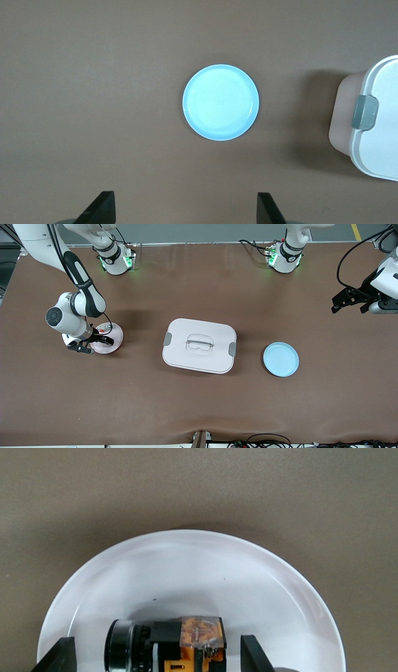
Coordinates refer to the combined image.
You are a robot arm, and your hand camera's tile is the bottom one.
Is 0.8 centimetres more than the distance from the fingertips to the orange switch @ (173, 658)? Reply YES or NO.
NO
